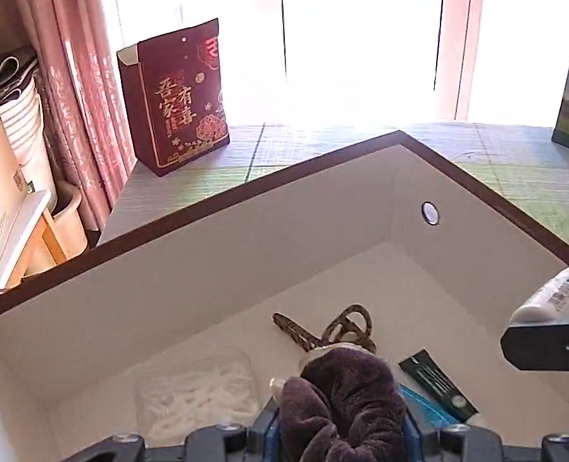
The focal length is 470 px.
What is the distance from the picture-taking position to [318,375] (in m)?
0.14

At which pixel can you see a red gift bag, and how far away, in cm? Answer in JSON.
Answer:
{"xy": [178, 99], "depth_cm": 50.5}

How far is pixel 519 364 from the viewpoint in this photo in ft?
0.50

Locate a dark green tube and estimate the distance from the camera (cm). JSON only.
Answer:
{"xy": [437, 384], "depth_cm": 30.4}

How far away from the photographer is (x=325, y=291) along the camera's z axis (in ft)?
1.28

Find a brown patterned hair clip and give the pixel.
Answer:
(336, 327)

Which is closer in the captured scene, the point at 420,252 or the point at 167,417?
the point at 167,417

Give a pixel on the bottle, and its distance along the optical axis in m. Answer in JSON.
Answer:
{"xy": [561, 295], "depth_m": 0.157}

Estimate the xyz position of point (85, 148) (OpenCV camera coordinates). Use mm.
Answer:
(-673, -290, 1479)

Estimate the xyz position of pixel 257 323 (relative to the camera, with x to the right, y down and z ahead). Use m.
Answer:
(-0.022, 0.073, 0.371)

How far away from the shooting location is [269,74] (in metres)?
1.65

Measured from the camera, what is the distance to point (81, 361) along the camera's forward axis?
314 mm

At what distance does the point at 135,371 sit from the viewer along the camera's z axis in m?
0.34

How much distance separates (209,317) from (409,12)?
1.49m

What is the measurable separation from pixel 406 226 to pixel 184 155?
287 millimetres

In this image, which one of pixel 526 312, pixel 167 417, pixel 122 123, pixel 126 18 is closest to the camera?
pixel 526 312

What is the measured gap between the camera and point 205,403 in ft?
0.96

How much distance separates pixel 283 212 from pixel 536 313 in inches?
8.54

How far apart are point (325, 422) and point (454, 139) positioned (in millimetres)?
537

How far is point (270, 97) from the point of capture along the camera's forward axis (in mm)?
1701

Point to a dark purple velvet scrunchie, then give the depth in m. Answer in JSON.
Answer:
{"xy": [345, 428], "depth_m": 0.124}

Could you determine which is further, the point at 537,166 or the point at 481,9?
the point at 481,9
